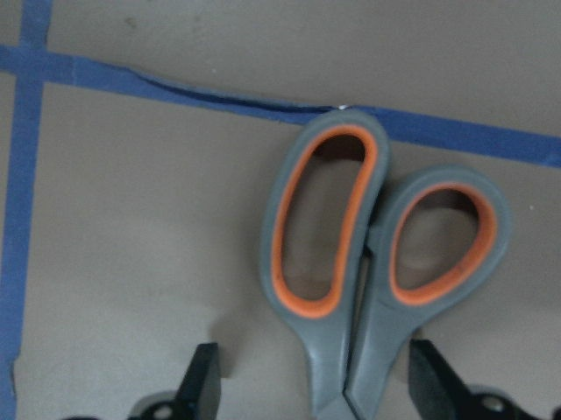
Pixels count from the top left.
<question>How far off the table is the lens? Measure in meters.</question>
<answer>Around 0.141 metres</answer>
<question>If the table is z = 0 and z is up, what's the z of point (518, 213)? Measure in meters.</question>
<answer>Around 0.000 metres</answer>
